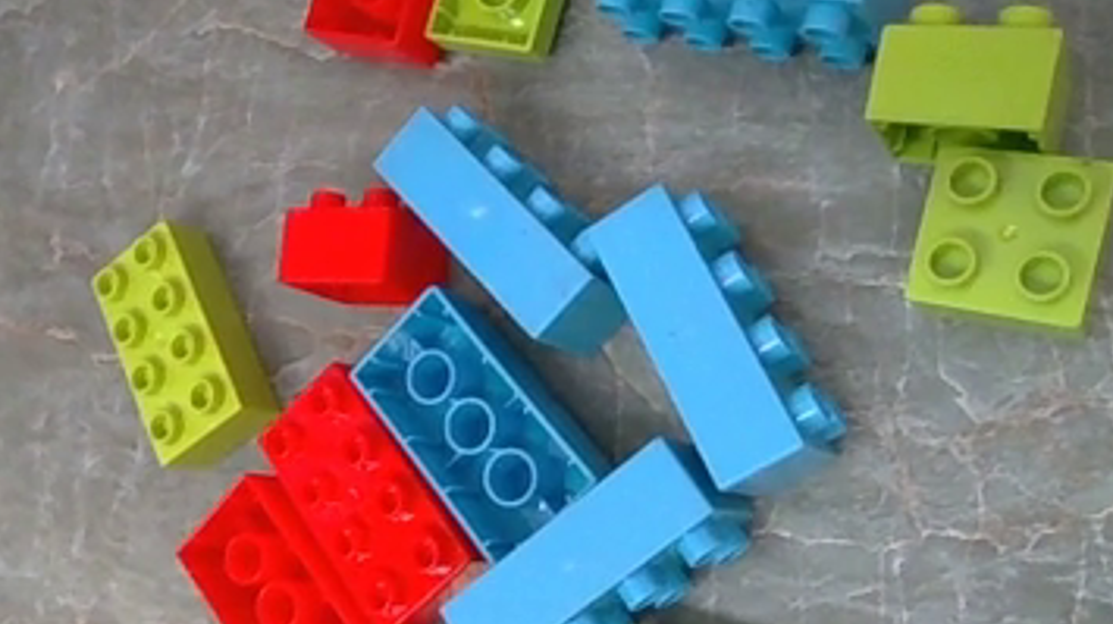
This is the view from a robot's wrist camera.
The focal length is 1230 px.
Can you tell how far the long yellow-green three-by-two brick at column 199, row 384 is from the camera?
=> 13.0 inches
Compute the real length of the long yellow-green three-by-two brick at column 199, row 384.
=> 2.7 inches
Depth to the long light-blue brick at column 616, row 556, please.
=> 9.9 inches
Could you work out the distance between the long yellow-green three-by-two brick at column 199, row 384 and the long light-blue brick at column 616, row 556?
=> 5.1 inches
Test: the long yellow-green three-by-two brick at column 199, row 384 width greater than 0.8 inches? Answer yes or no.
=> yes
